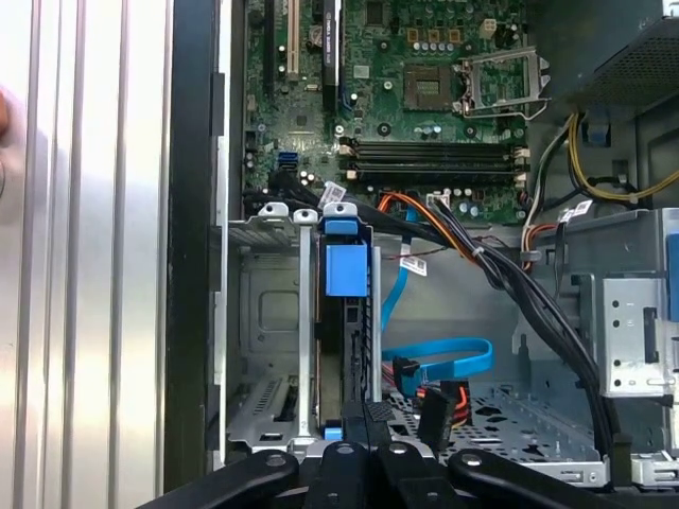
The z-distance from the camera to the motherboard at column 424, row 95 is 36.3 cm.
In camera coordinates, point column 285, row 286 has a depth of 36.9 cm.
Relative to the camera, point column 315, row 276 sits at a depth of 22.3 cm.
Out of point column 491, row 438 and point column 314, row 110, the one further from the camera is point column 314, row 110.
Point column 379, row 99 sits 36.4 cm from the camera.
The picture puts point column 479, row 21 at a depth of 36.9 cm.
